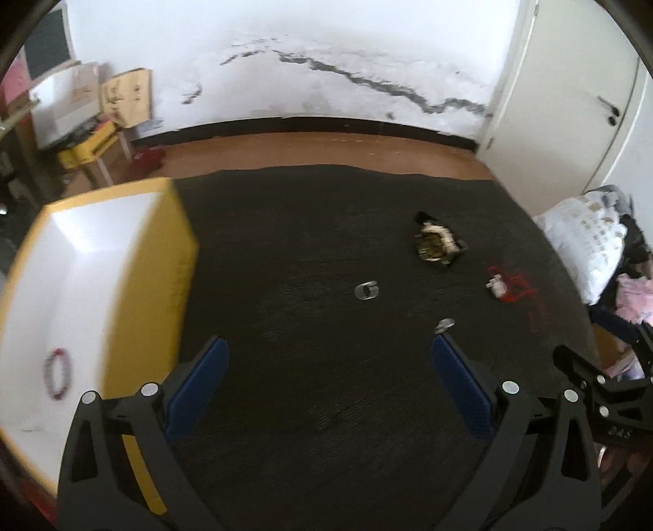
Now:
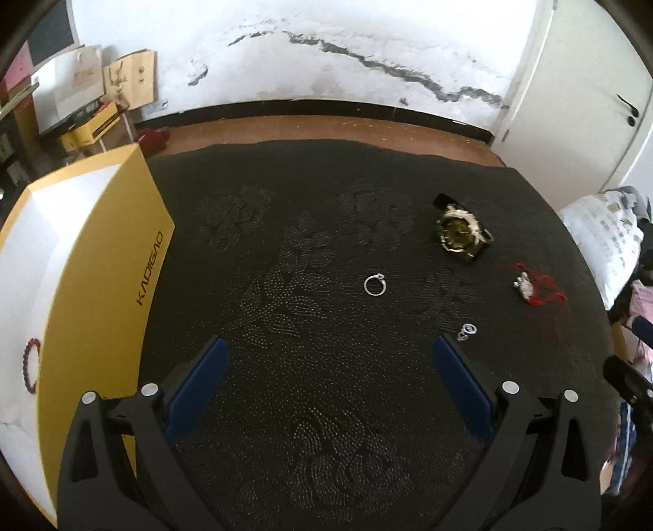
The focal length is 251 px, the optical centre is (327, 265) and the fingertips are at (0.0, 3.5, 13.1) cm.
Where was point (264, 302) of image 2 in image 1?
[273, 308]
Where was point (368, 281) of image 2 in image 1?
[359, 288]
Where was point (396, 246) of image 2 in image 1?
[382, 258]
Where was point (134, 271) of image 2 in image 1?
[166, 289]
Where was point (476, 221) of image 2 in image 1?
[450, 234]
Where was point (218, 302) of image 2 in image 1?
[235, 310]
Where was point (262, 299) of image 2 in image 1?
[271, 306]
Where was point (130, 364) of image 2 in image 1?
[159, 374]
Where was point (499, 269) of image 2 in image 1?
[473, 273]
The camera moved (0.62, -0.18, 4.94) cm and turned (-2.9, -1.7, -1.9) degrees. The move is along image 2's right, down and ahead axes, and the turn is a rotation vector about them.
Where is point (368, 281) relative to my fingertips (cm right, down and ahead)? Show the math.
Match in image 1: (359, 288)
Lens distortion: small
Corrected for the turn = (359, 288) rotated by (2.9, 1.7, 1.9) degrees = (366, 276)
Disparity in y = 276 - 281 = -5 px, too small to triangulate
Depth by eye ≈ 22.3 cm
Right of the camera = (x - centre x) * depth / focal length = (368 - 327) * 22.3 / 251 = 3.6 cm
Down from the camera = (y - centre y) * depth / focal length = (281 - 265) * 22.3 / 251 = 1.4 cm
From the fingertips = (right, down, depth) - fingertips = (3.6, 1.4, 22.3) - (0.0, 3.5, 13.1) = (3.6, -2.1, 9.2) cm
Would closing now pinch that exact spot? no
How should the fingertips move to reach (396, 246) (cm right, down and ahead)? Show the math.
Match in image 1: (382, 258)
Lens distortion: small
Corrected for the turn = (382, 258) rotated by (2.9, 1.7, 1.9) degrees = (390, 247)
Disparity in x = 390 - 396 = -6 px, too small to triangulate
Depth by eye ≈ 24.9 cm
Right of the camera ≈ 7.0 cm
Down from the camera ≈ -1.9 cm
From the fingertips = (right, down, depth) - fingertips = (7.0, -1.9, 24.9) - (0.0, 3.5, 13.1) = (7.0, -5.4, 11.8) cm
Would closing now pinch that exact spot? no
